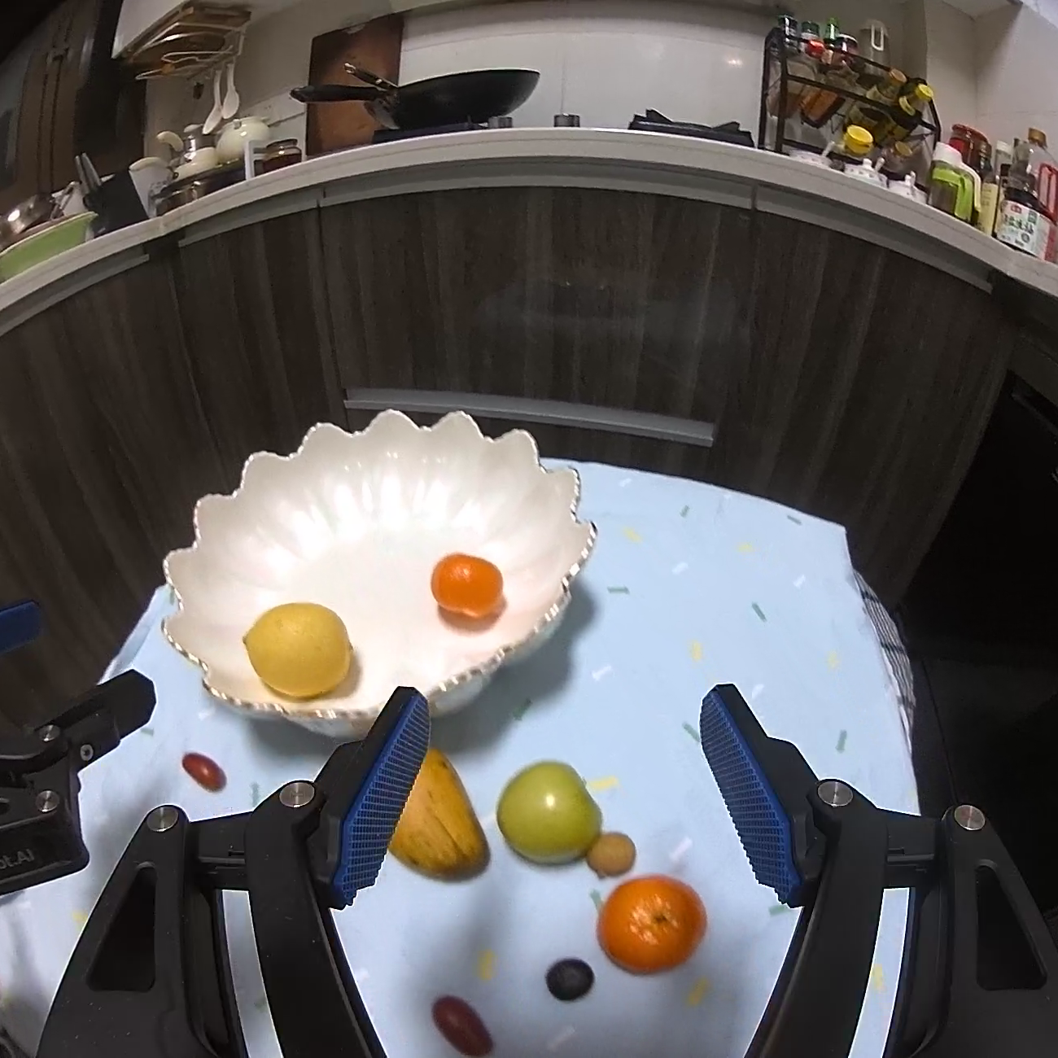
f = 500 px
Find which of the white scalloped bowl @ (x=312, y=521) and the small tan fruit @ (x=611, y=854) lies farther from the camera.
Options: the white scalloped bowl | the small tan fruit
the white scalloped bowl
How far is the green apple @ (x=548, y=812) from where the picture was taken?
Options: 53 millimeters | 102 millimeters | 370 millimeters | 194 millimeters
194 millimeters
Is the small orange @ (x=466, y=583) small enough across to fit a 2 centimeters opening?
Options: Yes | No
No
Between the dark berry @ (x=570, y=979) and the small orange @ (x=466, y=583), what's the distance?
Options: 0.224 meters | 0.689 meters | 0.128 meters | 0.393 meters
0.224 meters
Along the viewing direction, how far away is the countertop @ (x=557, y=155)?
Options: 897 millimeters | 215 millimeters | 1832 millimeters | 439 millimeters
439 millimeters
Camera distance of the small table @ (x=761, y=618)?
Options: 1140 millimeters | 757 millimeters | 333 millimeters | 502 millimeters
333 millimeters
